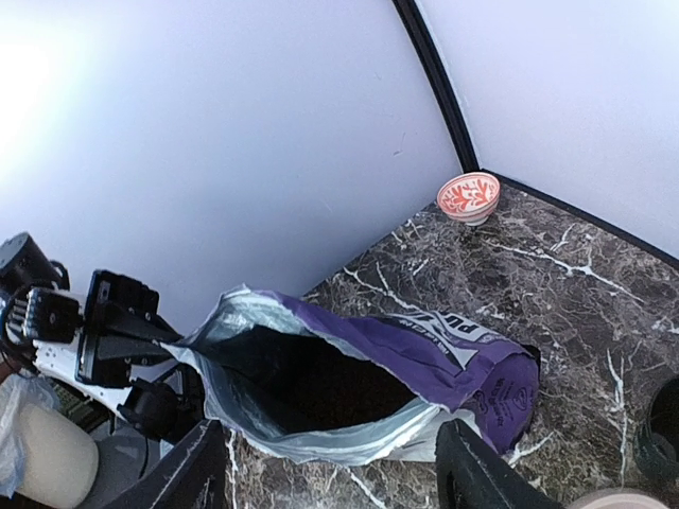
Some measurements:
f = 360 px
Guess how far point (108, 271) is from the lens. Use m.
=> 0.278 metres.
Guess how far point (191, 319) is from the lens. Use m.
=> 0.701 metres.
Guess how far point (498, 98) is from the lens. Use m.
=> 0.555 metres.
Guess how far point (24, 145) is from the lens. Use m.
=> 0.440 metres.
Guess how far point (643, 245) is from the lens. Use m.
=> 0.393 metres.
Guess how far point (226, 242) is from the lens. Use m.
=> 0.660 metres.
